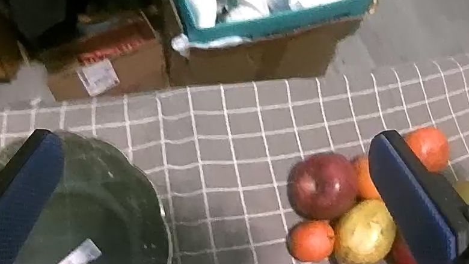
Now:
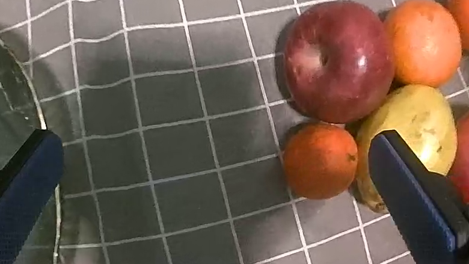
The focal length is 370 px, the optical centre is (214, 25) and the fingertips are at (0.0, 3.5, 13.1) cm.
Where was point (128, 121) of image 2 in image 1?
[200, 216]
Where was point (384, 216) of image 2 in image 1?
out of view
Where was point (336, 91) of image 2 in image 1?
[322, 201]
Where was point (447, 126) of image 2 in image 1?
[387, 219]
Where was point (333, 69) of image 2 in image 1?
[321, 190]
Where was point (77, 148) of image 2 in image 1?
[167, 229]
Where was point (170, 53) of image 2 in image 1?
[226, 178]
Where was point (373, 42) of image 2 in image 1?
[344, 176]
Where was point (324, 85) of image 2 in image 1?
[315, 198]
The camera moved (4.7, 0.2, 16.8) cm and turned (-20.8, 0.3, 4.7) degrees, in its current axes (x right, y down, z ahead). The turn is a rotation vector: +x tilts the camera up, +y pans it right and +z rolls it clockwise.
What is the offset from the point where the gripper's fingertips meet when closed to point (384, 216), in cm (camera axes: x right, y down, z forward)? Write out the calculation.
Match in image 1: out of view, so can't triangulate
Depth ≈ 20.1 cm
Right of the camera ≈ 11.2 cm
Down from the camera ≈ 12.6 cm
Offset = (right, down, depth) − fingertips = (11.2, 12.6, 20.1) − (0.0, 3.5, 13.1) = (11.2, 9.1, 7.0) cm
Between the fingers? no
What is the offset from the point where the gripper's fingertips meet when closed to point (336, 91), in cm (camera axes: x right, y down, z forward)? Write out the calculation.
Match in image 1: (322, 201)
Lens distortion: too large to triangulate
Depth ≈ 18.6 cm
Right of the camera ≈ 6.5 cm
Down from the camera ≈ 3.5 cm
Offset = (right, down, depth) − fingertips = (6.5, 3.5, 18.6) − (0.0, 3.5, 13.1) = (6.5, 0.0, 5.5) cm
Between the fingers? no
